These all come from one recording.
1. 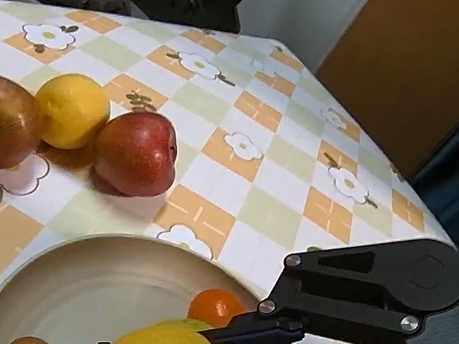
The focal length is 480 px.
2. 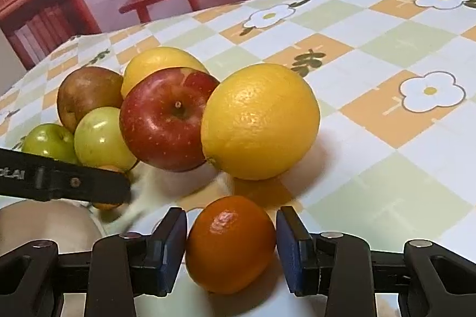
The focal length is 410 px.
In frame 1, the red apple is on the left.
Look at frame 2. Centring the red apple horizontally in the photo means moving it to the right.
